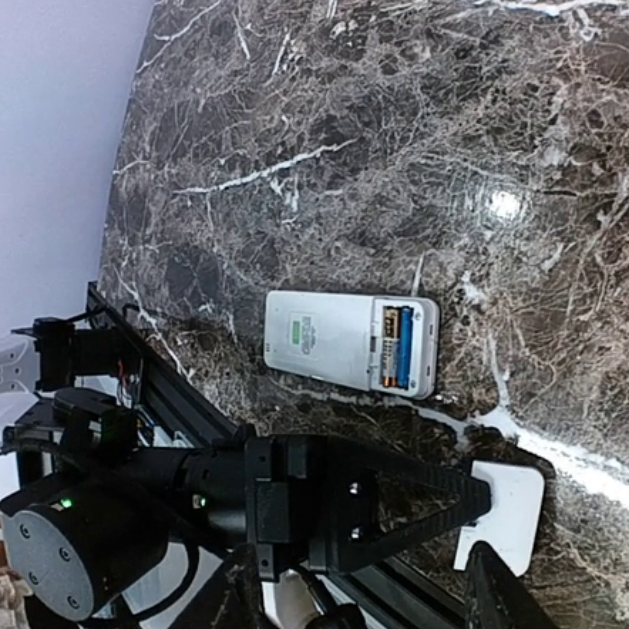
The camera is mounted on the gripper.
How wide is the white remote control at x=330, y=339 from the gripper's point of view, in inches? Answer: 2.1 inches
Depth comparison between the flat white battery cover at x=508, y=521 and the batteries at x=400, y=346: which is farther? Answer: the batteries
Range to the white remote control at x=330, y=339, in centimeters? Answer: 29.5 centimeters
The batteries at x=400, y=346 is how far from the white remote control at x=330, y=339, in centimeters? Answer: 5.1 centimeters
